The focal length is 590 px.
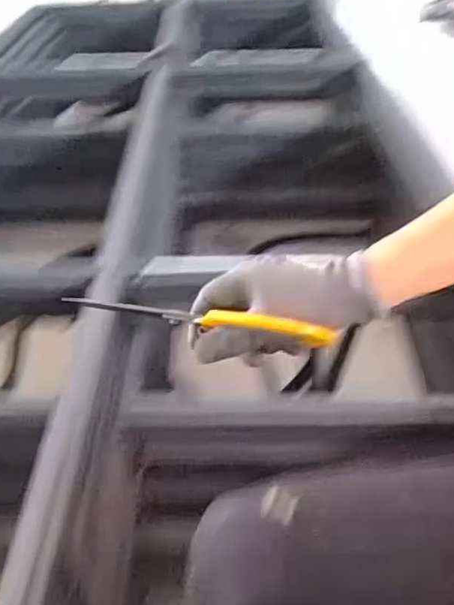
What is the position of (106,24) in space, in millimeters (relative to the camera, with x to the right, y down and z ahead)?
(-524, -1191, 2517)

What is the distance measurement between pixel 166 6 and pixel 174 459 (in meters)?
2.334

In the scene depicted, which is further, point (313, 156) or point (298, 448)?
point (313, 156)

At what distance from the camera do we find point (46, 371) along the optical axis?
0.874m

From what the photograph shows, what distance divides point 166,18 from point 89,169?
1294 mm

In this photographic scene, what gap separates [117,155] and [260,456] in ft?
3.700

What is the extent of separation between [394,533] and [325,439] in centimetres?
39.2

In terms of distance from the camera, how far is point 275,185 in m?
1.556

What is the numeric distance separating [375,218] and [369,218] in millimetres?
21

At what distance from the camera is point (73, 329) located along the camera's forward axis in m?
0.883

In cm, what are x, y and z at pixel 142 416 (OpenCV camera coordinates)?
(-10.8, 14.4, 72.9)

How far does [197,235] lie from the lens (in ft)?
5.220

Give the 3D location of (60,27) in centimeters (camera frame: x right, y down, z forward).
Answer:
(-71.6, -117.2, 249.5)

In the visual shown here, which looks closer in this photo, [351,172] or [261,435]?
[261,435]

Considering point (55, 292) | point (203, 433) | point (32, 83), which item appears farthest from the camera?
point (32, 83)

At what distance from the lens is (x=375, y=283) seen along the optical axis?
17.03 inches

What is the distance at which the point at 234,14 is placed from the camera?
2583 millimetres

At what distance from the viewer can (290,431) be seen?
747 mm

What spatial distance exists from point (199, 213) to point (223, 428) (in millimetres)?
893

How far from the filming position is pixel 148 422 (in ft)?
2.388

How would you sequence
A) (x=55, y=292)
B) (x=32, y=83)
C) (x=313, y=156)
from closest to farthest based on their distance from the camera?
(x=55, y=292) → (x=313, y=156) → (x=32, y=83)

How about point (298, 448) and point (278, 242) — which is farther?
point (278, 242)

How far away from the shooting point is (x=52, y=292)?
864 millimetres
